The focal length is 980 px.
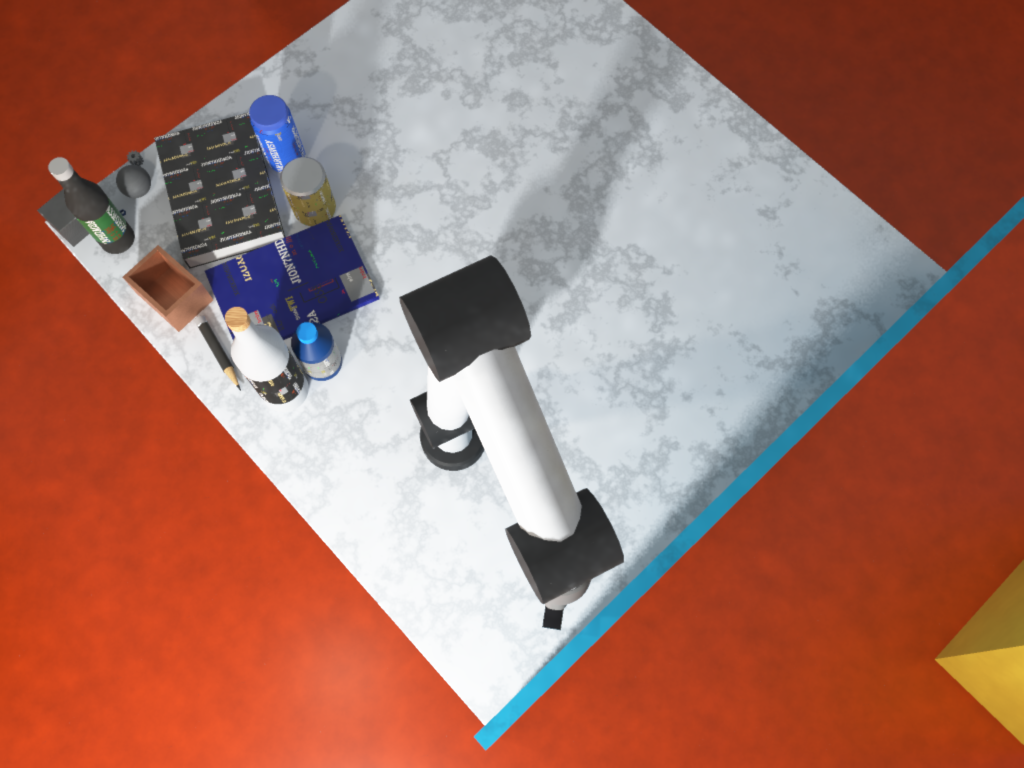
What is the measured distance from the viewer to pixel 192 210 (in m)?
1.659

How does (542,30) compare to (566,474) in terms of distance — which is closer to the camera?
(566,474)

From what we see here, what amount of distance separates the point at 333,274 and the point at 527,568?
0.887 m

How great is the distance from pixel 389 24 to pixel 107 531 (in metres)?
1.279

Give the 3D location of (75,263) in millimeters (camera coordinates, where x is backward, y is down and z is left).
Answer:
(-2435, -300, 1088)

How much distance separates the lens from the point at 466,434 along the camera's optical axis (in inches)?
57.78

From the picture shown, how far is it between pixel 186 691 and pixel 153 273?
38.24 inches

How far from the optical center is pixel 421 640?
1460 mm

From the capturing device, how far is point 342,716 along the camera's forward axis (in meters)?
2.084

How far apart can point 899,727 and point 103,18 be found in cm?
267.3

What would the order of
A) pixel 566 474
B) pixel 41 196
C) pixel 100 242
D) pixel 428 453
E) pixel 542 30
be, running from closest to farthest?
pixel 566 474
pixel 428 453
pixel 100 242
pixel 542 30
pixel 41 196

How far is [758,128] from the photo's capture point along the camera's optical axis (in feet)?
5.753

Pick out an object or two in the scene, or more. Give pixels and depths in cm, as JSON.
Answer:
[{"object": "can", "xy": [308, 191], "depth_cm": 158.6}, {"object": "book", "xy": [218, 190], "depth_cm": 167.1}]

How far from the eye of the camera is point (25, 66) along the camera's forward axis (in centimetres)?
262.8

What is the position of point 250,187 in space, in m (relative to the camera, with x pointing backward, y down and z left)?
(-1.673, -0.336, 0.448)

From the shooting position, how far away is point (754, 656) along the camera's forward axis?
6.970ft

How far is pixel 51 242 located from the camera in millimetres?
2454

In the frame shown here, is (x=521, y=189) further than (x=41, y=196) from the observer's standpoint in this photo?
No
